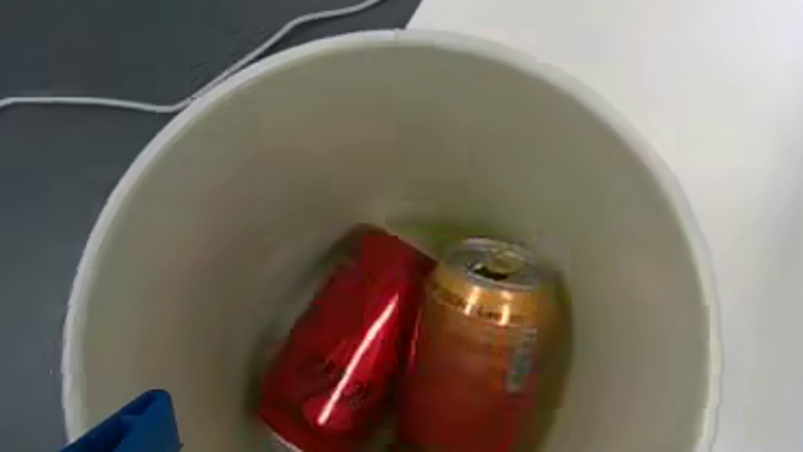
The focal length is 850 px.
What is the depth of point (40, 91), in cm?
129.5
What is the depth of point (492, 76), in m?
0.31
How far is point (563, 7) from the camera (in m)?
0.59
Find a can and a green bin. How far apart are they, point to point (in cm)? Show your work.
Can: at (475, 366), depth ≈ 38.9 cm
Green bin: at (395, 360), depth ≈ 42.2 cm
Offset in the image plane ≈ 4.1 cm
Depth offset = 42.2 − 38.9 = 3.3 cm
Distance = √(offset in the image plane² + depth offset²) = √(4.1² + 3.3²) = 5.3 cm
